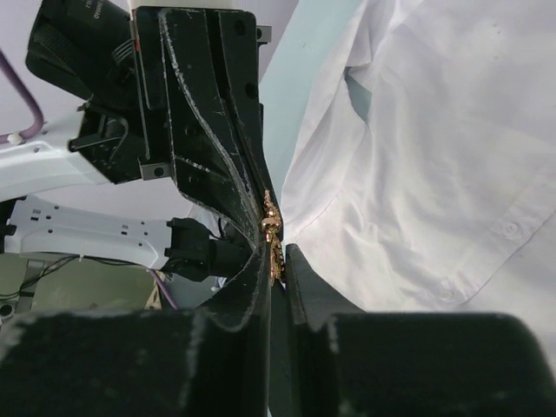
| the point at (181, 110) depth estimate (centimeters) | 18.9 |
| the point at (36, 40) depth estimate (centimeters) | 21.0 |
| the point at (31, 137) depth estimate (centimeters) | 30.9 |
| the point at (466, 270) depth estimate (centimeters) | 29.4 |
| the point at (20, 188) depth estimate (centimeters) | 33.2 |
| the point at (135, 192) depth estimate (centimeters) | 78.8 |
